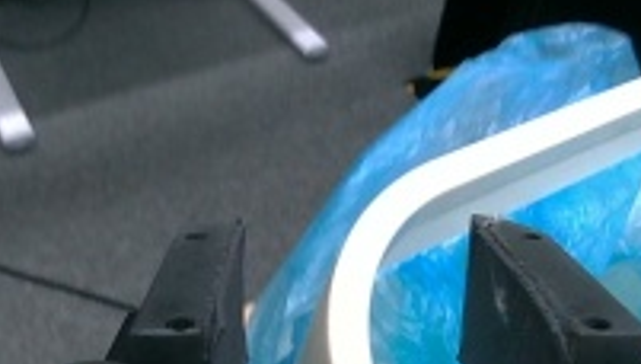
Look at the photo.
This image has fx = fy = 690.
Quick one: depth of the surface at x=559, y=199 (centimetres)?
around 16 centimeters
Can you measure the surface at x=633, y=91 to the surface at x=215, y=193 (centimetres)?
around 129 centimeters
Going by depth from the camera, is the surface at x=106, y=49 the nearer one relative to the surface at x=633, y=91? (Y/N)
N
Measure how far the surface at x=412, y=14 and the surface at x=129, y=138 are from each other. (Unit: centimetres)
around 89 centimeters
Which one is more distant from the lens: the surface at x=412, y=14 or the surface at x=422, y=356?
the surface at x=412, y=14
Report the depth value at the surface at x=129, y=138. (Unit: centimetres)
around 151 centimeters
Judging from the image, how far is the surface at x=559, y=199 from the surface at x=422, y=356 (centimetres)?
around 6 centimeters
